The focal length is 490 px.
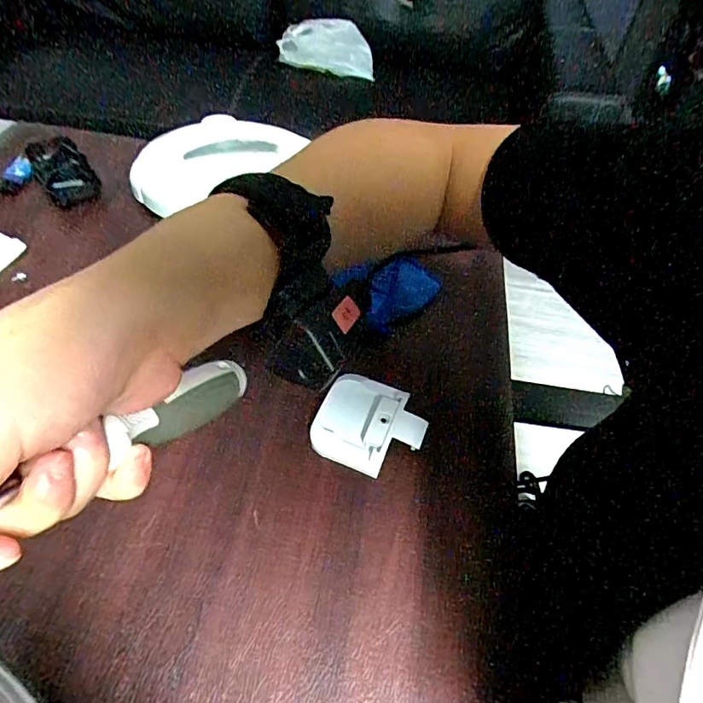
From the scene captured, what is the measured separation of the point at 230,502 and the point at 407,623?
138 millimetres

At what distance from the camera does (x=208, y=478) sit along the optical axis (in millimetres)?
343

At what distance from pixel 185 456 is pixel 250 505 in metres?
0.061

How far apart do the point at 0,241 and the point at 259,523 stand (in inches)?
15.65

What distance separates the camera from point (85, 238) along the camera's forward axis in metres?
0.512

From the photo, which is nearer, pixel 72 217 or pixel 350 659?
pixel 350 659

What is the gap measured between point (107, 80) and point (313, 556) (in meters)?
0.652

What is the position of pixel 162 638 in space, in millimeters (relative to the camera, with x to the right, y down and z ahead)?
(-110, 167, 282)

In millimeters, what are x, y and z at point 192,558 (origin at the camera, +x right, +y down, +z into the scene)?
(-102, 133, 311)

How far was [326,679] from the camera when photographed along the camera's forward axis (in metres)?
0.276

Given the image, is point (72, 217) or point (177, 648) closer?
point (177, 648)

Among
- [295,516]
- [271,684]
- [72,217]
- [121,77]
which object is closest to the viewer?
[271,684]

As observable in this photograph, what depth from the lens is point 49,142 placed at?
558mm

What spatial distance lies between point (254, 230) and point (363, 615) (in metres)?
0.235

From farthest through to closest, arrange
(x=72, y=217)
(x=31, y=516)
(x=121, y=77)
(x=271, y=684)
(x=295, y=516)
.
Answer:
(x=121, y=77) → (x=72, y=217) → (x=295, y=516) → (x=271, y=684) → (x=31, y=516)

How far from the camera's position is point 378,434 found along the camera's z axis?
14.03 inches

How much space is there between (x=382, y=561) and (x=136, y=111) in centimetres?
66.4

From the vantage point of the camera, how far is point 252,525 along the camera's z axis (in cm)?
32.6

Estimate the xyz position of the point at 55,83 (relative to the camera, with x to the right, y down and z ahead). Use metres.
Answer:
(-0.413, -0.375, 0.679)

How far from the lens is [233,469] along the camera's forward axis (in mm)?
346

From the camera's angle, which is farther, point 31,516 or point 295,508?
point 295,508

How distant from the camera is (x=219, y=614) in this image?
292mm

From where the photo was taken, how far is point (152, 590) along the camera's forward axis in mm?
297
